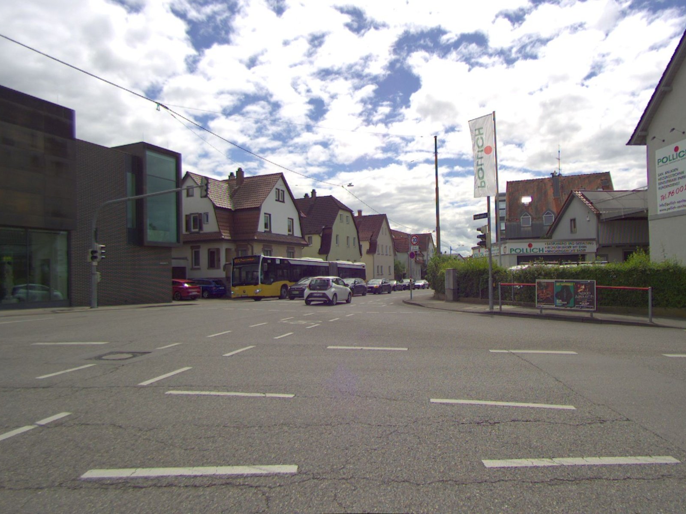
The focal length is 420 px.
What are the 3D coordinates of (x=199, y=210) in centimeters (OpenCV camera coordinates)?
(-1224, -386, 3705)

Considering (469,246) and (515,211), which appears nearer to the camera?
(469,246)

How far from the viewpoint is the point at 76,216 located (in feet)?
77.3

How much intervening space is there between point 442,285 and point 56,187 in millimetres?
20477

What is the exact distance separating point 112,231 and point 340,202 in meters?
31.0

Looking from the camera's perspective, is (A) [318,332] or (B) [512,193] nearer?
(A) [318,332]

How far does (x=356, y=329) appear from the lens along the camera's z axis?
1017cm

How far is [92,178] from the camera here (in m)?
24.7

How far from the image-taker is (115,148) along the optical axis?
85.2 ft

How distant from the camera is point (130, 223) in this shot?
2665cm

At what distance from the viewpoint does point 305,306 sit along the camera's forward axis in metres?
18.1

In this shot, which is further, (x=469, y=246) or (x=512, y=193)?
(x=512, y=193)

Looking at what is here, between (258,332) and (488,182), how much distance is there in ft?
67.8

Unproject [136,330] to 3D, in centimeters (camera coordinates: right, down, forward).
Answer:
(-489, 167, 1040)

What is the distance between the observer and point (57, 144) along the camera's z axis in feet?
74.1

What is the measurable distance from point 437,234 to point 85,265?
21.8m

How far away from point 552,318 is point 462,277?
7.32 m

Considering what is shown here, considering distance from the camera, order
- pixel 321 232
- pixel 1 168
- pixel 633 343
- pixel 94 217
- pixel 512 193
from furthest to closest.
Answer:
pixel 512 193 → pixel 321 232 → pixel 94 217 → pixel 1 168 → pixel 633 343

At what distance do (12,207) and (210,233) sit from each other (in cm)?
1602

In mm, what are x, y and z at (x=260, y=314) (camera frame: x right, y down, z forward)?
(-2704, 1824, 14070)

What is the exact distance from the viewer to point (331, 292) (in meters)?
21.7

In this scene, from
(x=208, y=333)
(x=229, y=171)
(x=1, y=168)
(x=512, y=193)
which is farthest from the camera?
(x=512, y=193)

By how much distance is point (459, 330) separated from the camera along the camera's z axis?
31.9 feet
